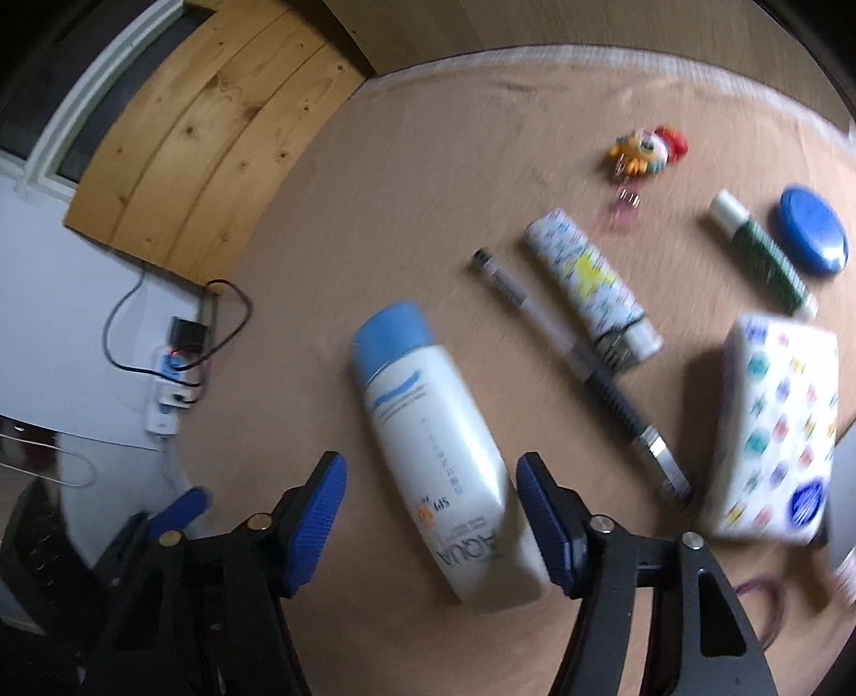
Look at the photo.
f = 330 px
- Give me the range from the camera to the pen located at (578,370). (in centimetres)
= 12.8
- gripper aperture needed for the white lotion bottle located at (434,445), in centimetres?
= 4.4
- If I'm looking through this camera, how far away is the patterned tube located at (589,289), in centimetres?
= 12.3
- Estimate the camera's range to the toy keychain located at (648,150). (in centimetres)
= 11.0
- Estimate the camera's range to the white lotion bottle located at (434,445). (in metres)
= 0.120
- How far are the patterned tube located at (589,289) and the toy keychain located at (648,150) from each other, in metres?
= 0.088
